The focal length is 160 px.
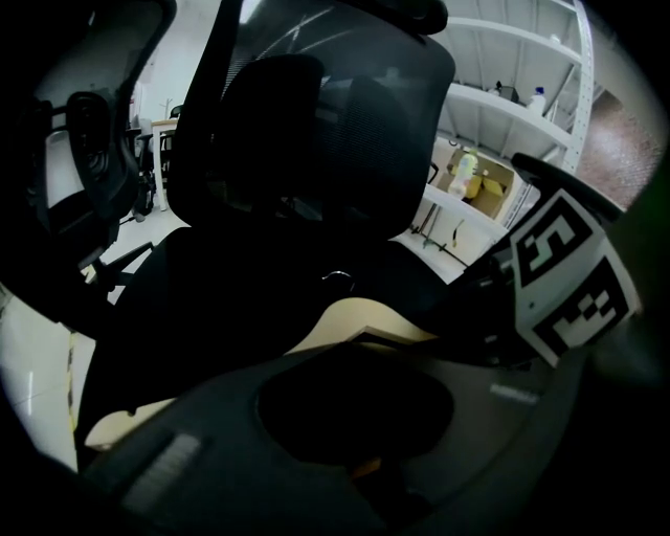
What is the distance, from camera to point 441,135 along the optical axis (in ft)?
2.461

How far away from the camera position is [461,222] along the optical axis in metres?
1.546

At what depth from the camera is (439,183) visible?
59.8 cm

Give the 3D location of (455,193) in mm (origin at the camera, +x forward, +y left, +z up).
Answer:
(456, -407, 260)

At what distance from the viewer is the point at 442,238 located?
177.6cm

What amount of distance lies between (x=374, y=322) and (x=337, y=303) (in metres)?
0.045

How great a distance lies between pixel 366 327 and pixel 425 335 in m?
0.071

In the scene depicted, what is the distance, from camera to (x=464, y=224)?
1.544 m

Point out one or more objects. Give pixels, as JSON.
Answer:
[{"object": "hanger", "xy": [367, 319]}]

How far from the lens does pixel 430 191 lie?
0.479 m

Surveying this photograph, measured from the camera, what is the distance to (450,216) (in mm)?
1620

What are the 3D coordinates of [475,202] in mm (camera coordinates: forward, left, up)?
(487, -535, 254)

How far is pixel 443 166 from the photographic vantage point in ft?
4.592
